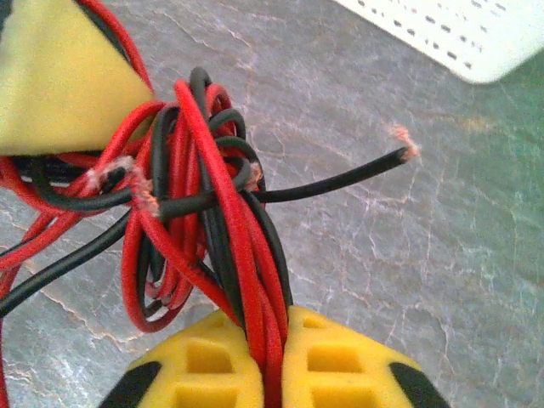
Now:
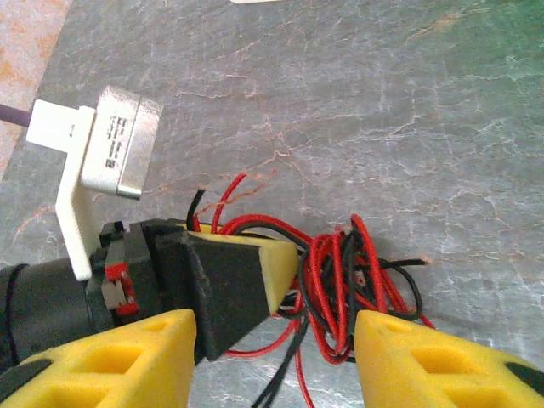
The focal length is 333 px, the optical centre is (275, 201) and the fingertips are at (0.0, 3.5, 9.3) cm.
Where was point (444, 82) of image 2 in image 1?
[450, 180]
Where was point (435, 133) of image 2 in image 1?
[421, 226]
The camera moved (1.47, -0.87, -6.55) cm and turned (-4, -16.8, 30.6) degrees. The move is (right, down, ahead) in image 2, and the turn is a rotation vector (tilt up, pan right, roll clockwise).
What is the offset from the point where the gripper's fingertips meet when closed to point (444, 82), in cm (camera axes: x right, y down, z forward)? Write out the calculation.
Match in image 1: (450, 180)
Lens distortion: small
With the camera's turn undone = (450, 180) rotated by (4, 16.8, -30.6) degrees = (547, 13)
Parallax in x = 547 − 444 = 103 px
Pixels from centre = 547 − 275 = 272 px
Depth = (focal length × move right − pixels from centre × move ahead) ÷ parallax = (333 × 1.47 − 272 × (-6.55)) ÷ 103 = (489.51 − (-1781.6)) ÷ 103 = 2271.11 ÷ 103 = 22.0 cm
Right of the camera = (x − centre x) × depth ÷ focal length = (444 − 275) × 22.0 ÷ 333 = 11.2 cm
Down from the camera = (y − centre y) × depth ÷ focal length = (82 − 201) × 22.0 ÷ 333 = -7.9 cm
From the fingertips = (right, down, depth) − fingertips = (11.2, -7.9, 22.0) − (0.0, 3.5, 9.3) = (11.2, -11.4, 12.7) cm
Between the fingers? no
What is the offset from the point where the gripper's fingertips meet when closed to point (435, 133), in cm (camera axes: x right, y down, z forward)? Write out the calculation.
Match in image 1: (421, 226)
Lens distortion: small
With the camera's turn undone = (421, 226) rotated by (4, 16.8, -30.6) degrees = (539, 83)
Parallax in x = 539 − 435 = 104 px
Pixels from centre = 539 − 275 = 264 px
Depth = (focal length × move right − pixels from centre × move ahead) ÷ parallax = (333 × 1.47 − 264 × (-6.55)) ÷ 104 = (489.51 − (-1729.2)) ÷ 104 = 2218.71 ÷ 104 = 21.3 cm
Right of the camera = (x − centre x) × depth ÷ focal length = (435 − 275) × 21.3 ÷ 333 = 10.2 cm
Down from the camera = (y − centre y) × depth ÷ focal length = (133 − 201) × 21.3 ÷ 333 = -4.3 cm
From the fingertips = (right, down, depth) − fingertips = (10.2, -4.3, 21.3) − (0.0, 3.5, 9.3) = (10.2, -7.8, 12.0) cm
Between the fingers? no
